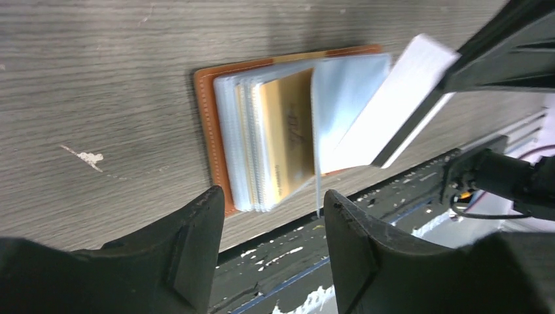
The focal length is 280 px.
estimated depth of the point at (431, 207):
0.418 m
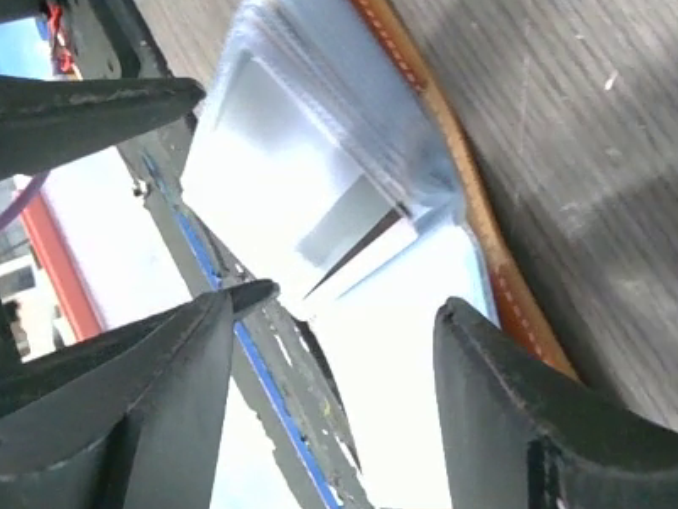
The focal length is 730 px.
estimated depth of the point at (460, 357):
0.115 m
